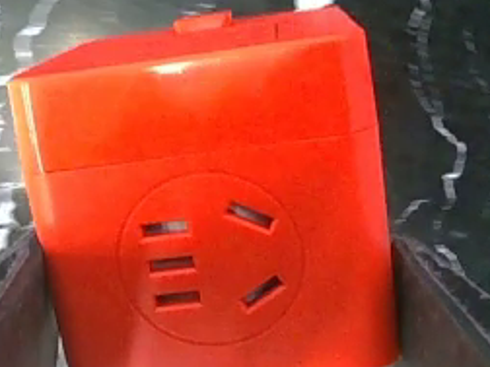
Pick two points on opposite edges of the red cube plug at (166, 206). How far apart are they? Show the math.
Actual size ≈ 5.8 cm
Opposite edges: (34, 221), (384, 182)
Size in pixels = sqrt((384 - 34)^2 + (221 - 182)^2) = 352 px
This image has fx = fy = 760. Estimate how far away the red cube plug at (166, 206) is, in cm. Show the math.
Distance from the camera = focal length * actual size / size in pixels = 760 * 5.8 / 352 = 12.5 cm
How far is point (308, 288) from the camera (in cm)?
12.7
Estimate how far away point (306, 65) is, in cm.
11.8
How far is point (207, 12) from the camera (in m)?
0.25
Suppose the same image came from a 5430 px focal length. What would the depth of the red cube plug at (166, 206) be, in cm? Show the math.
Distance from the camera = focal length * actual size / size in pixels = 5430 * 5.8 / 352 = 89.5 cm
